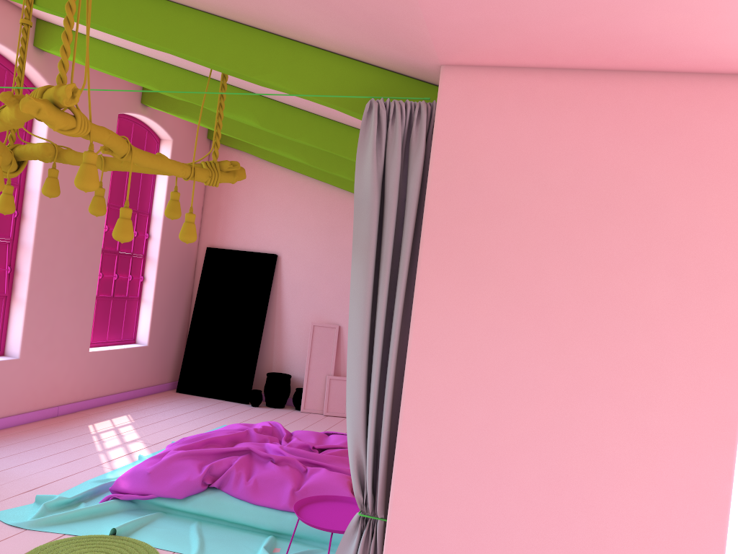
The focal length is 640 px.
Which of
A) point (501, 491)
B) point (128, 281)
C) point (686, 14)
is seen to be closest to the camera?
point (686, 14)

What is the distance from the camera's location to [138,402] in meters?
8.43

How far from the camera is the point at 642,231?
2.75 metres

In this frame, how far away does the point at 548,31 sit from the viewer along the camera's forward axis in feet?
8.16

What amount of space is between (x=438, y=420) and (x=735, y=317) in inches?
52.2

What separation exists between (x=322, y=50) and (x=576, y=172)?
155 cm

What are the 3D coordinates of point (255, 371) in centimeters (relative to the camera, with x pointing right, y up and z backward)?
(-165, -126, -928)

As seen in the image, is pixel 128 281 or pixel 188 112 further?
pixel 128 281

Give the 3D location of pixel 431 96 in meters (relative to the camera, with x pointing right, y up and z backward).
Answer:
(0.32, 0.98, -3.32)

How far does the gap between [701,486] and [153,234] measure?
25.6 feet

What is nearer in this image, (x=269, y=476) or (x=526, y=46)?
(x=526, y=46)

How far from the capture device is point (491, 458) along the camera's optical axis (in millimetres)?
2865

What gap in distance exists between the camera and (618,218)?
277 cm

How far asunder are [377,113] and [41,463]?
14.8 ft

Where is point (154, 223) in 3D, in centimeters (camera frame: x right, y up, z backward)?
(-299, 85, -893)

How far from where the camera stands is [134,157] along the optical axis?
10.7 feet

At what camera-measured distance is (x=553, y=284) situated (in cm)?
283

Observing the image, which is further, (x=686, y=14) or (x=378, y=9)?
(x=378, y=9)

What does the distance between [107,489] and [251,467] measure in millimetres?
1212

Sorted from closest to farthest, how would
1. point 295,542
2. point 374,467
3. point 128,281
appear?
point 374,467 → point 295,542 → point 128,281

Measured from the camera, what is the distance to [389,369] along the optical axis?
3.01 m

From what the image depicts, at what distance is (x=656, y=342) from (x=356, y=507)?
2304 millimetres

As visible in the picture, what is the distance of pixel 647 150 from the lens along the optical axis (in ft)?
9.04
